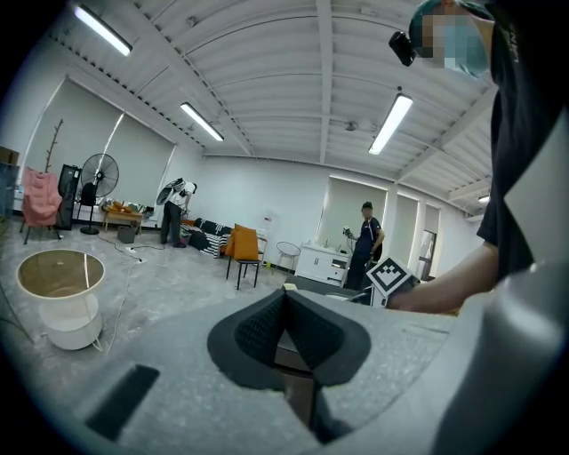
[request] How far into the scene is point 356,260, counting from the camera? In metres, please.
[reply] 1.864 m
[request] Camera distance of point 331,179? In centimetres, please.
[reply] 327.7 cm
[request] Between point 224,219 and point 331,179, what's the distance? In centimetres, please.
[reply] 309.0 cm
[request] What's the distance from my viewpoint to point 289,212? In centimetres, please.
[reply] 331.5 cm
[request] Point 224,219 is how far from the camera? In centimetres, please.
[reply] 359.0 cm
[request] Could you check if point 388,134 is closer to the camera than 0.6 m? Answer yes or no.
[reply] no
